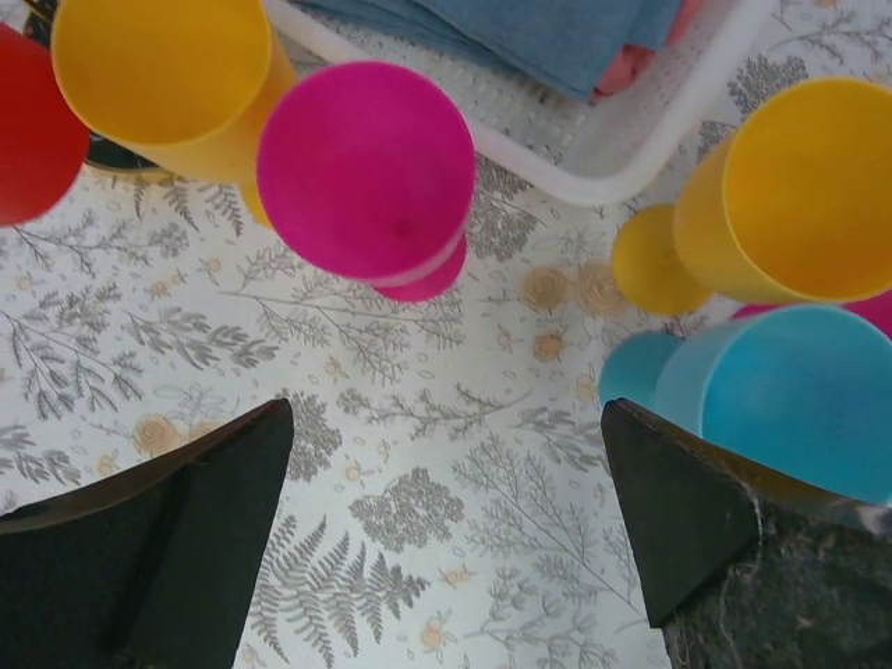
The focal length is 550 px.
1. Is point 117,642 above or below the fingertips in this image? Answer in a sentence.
In the image, point 117,642 is below the fingertips.
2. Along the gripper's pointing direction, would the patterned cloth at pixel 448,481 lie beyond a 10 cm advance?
no
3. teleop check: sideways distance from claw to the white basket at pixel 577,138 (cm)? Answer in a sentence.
The side offset from the fingertips to the white basket at pixel 577,138 works out to 8.4 cm to the right.
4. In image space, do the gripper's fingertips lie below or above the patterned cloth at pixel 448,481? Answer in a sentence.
The gripper's fingertips appear above the patterned cloth at pixel 448,481 in the image.
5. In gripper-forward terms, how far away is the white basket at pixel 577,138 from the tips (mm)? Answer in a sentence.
Counting only the direction the gripper points, the white basket at pixel 577,138 is ahead of the jaw tips by 253 mm.
